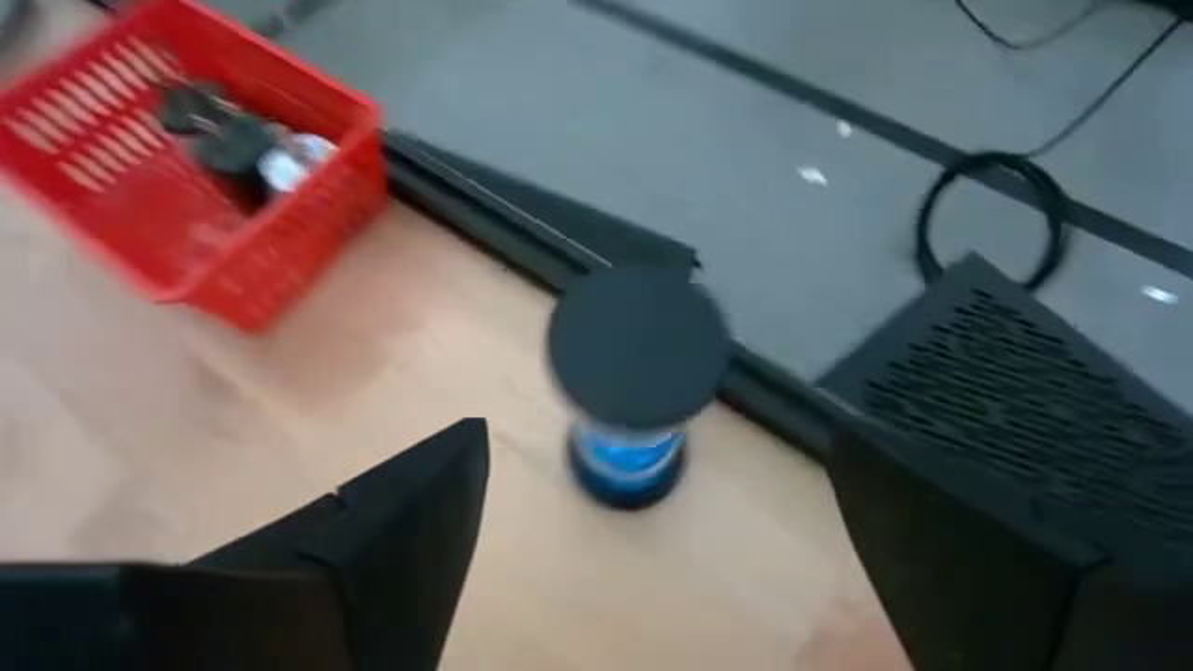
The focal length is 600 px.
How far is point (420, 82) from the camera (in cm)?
151.1
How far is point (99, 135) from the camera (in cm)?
28.5
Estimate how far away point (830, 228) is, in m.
1.292
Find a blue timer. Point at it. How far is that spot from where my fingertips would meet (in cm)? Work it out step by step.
Where the fingertips would meet: at (658, 440), depth ~ 10.9 cm
Blue timer: at (632, 399), depth ~ 14.2 cm
Forward = object depth - fingertip depth = 14.2 - 10.9 = 3.3 cm
Right of the fingertips ~ -0.3 cm
Down from the fingertips ~ -0.4 cm
Distance = sqrt(forward**2 + right**2 + down**2) = sqrt(3.3**2 + (-0.3)**2 + (-0.4)**2) = 3.3 cm
